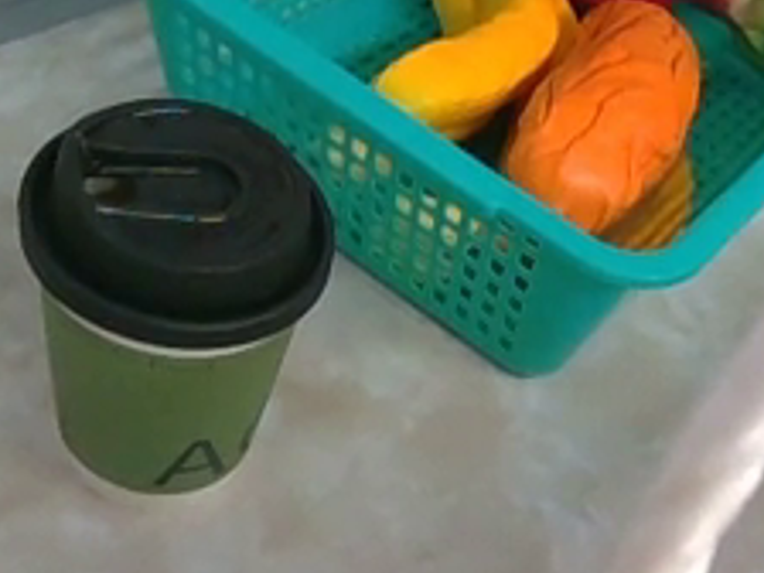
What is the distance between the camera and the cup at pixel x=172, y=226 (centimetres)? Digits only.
36.8

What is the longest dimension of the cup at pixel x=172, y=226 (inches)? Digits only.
4.8

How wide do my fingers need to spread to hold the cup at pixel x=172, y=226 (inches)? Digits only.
3.2

